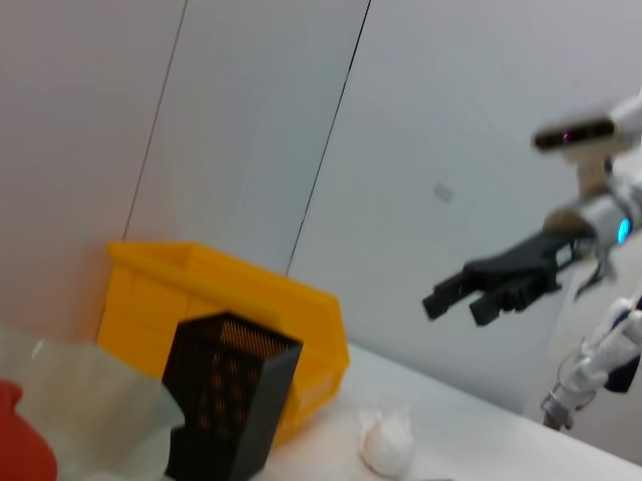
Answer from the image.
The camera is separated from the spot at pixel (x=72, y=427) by 44.3 cm.
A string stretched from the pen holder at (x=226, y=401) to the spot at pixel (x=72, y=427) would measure 11.9 cm.
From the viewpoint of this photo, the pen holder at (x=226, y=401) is 41.8 cm away.
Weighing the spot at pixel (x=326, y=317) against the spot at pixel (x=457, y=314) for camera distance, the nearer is the spot at pixel (x=326, y=317).
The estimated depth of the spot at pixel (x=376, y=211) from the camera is 91.9 cm.
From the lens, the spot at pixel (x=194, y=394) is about 42.6 cm away.
